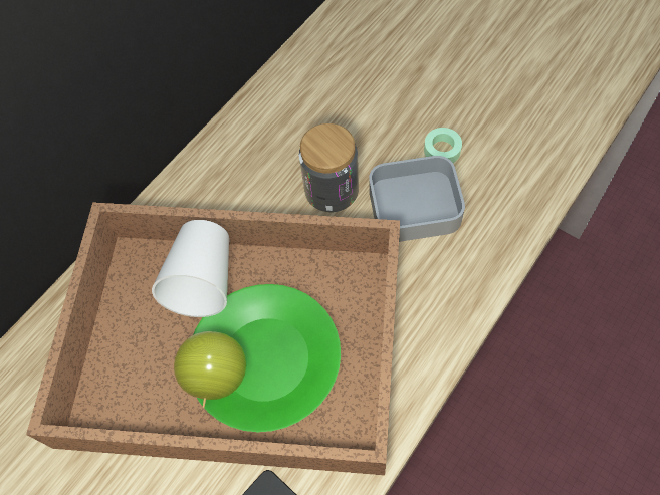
Question: Distance of the cup at pixel 198,261 from the lens?
A) 454 mm
B) 869 mm
C) 1665 mm
Answer: B)

Question: Estimate the distance between the camera and the jar at pixel 330,167.
A) 1914 mm
B) 908 mm
C) 4031 mm
Answer: B)

Question: Judging from the image, how far is the cup at pixel 198,261 from the jar at pixel 330,167?
A) 201 mm
B) 51 mm
C) 401 mm
D) 101 mm
Answer: A)

Question: Camera distance of the plate at pixel 275,356?
A) 1985 mm
B) 4331 mm
C) 9451 mm
D) 910 mm
Answer: D)

Question: From where this photo was taken, how far away is the point at 104,396?
A) 1420 mm
B) 903 mm
Answer: B)

Question: Say whether the point at 382,109 sits closer to the lens than the point at 165,357 does.
A) Yes
B) No
Answer: B)

Question: How far away from the viewer does the point at 198,197 sit?
A) 1738 mm
B) 1031 mm
Answer: B)

Question: what is distance of the point at 361,296 to the camera
A) 945 mm
B) 244 mm
C) 1858 mm
D) 480 mm
Answer: A)

